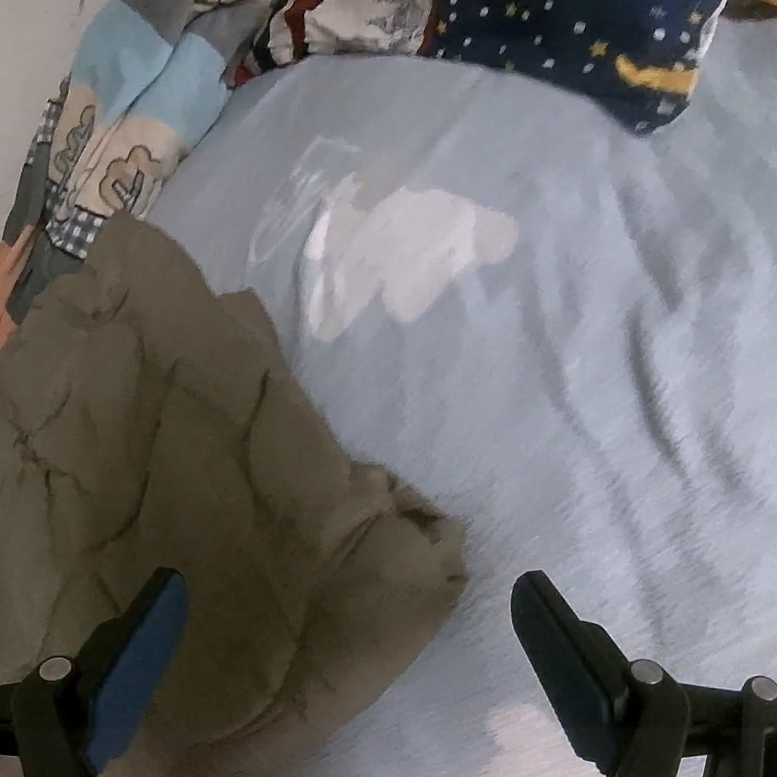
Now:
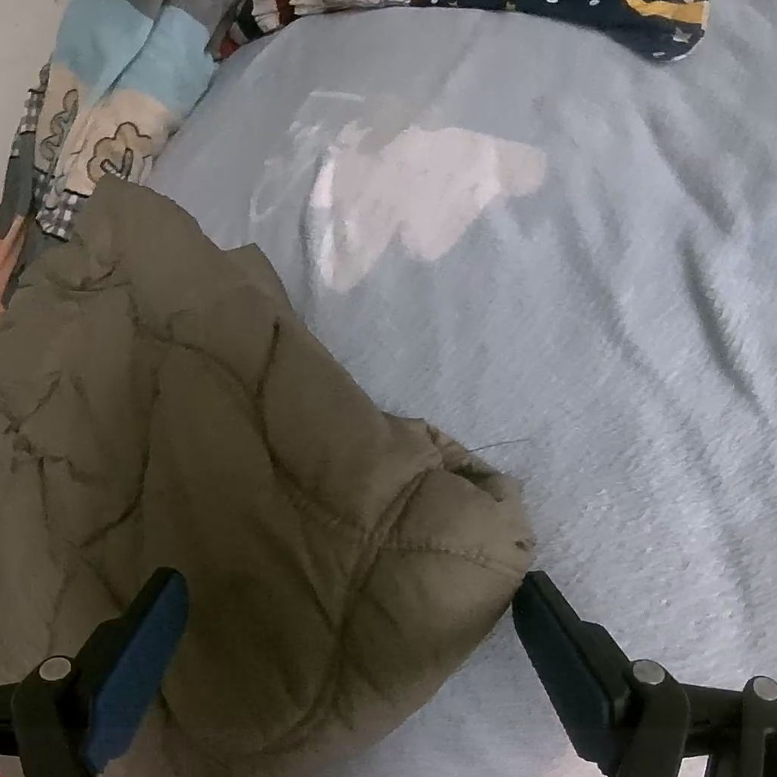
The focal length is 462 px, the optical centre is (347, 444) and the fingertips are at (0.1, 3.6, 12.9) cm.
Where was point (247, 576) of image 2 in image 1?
[225, 590]
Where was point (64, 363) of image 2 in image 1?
[72, 385]
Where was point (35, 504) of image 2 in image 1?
[39, 513]
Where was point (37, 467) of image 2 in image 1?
[43, 479]
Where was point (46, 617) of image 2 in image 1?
[43, 619]
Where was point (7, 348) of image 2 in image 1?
[19, 365]
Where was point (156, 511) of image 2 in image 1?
[151, 529]
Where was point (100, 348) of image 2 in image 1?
[107, 376]
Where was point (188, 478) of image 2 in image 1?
[181, 502]
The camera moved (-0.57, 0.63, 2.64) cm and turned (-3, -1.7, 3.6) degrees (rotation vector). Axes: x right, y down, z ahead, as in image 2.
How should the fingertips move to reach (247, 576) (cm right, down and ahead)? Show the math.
Same point in image 1: (225, 590)
Lens distortion: small
Without the rotation = (225, 590) rotated by (3, 1.7, -3.6) degrees = (250, 570)
Shift in y = 570 − 576 = -6 px, too small to triangulate
Depth ≈ 12.2 cm
Right of the camera ≈ -2.8 cm
Down from the camera ≈ 3.6 cm
Offset = (right, down, depth) − fingertips = (-2.8, 3.6, 12.2) − (0.1, 3.6, 12.9) = (-2.9, 0.0, -0.7) cm
Between the fingers? maybe
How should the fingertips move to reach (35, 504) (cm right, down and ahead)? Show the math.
Same point in image 1: (39, 513)
Lens distortion: too large to triangulate
Depth ≈ 17.4 cm
Right of the camera ≈ -14.2 cm
Down from the camera ≈ 2.7 cm
Offset = (right, down, depth) − fingertips = (-14.2, 2.7, 17.4) − (0.1, 3.6, 12.9) = (-14.3, -0.9, 4.5) cm
Between the fingers? no
